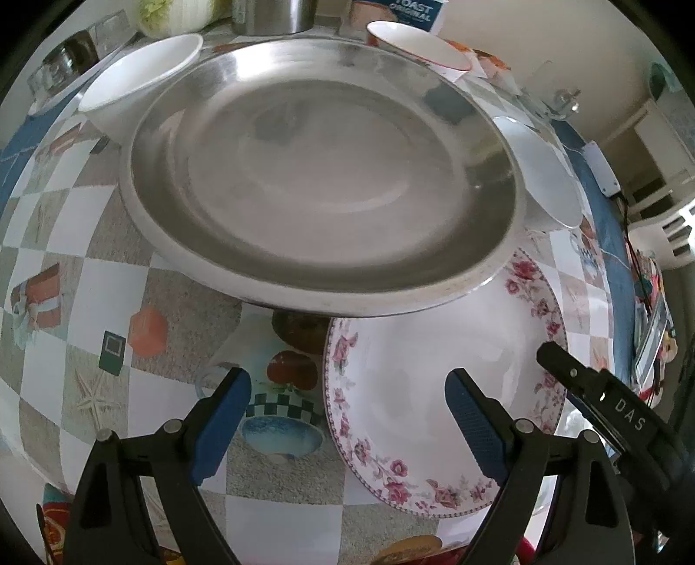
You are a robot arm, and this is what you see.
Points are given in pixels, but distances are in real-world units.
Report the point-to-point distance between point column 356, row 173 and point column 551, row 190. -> 19.6 cm
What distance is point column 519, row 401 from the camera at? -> 15.4 cm
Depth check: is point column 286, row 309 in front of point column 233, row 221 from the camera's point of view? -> yes
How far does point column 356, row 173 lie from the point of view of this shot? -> 14.3 cm
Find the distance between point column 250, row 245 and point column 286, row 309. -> 5.4 cm
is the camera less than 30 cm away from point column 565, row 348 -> yes
